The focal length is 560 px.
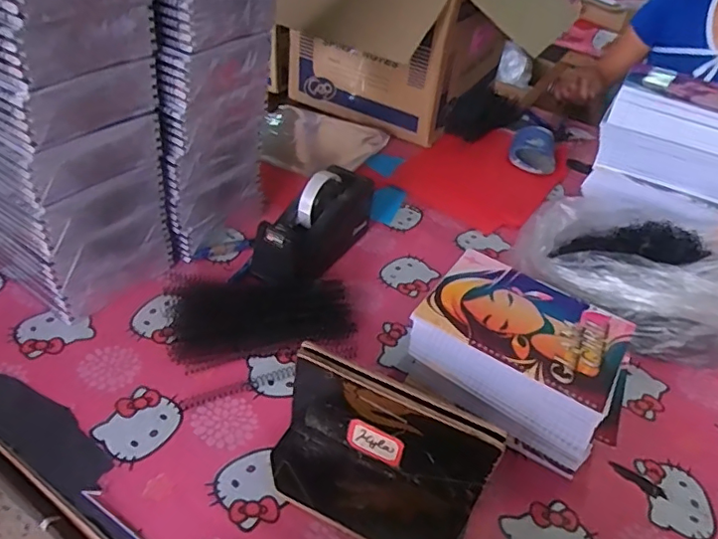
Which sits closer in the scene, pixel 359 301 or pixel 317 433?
pixel 317 433

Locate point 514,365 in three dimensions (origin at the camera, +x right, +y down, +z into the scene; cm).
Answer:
(15.0, 9.2, 53.7)

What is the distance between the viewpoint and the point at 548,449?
0.576m

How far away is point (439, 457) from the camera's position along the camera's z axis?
50.7 centimetres

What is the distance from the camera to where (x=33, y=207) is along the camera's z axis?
1.861ft

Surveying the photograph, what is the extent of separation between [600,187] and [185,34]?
66.6 centimetres

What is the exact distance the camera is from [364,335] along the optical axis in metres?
0.703

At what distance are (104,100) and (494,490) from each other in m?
0.561

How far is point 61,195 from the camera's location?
1.909 ft

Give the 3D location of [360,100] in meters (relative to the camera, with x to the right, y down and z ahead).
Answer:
(0.004, -0.357, 1.182)

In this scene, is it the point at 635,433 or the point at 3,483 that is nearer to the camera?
the point at 3,483

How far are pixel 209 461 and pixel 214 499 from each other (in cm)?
4.1

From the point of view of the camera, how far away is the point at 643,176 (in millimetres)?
880

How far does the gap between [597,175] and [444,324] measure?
0.501 m

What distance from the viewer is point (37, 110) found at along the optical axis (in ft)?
1.699

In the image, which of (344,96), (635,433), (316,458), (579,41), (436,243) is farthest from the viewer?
(579,41)

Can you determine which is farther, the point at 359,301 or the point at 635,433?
the point at 359,301

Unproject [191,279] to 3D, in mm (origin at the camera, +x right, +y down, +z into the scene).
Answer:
(-223, 14, 739)

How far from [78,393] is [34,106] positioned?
297 mm

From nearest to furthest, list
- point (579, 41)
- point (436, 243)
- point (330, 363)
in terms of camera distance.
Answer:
point (330, 363) → point (436, 243) → point (579, 41)

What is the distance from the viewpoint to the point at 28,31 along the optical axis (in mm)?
485

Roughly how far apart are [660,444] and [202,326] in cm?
54.8

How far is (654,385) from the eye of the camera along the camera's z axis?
0.698 m
